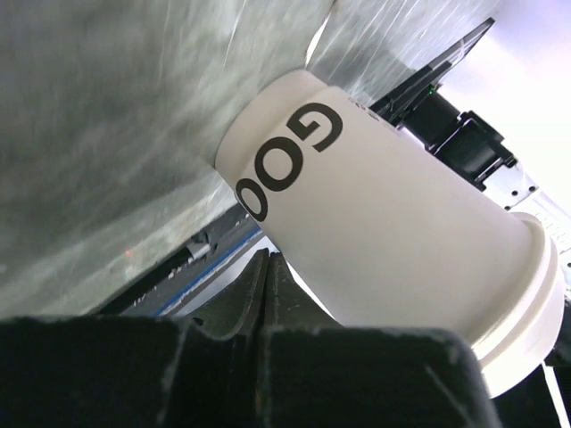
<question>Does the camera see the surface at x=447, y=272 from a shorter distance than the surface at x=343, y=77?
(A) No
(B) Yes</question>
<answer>B</answer>
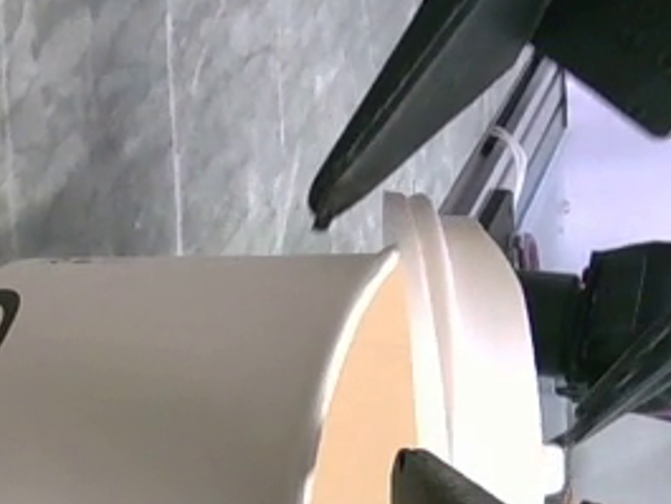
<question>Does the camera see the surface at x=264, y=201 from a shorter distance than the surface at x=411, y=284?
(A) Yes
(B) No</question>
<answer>B</answer>
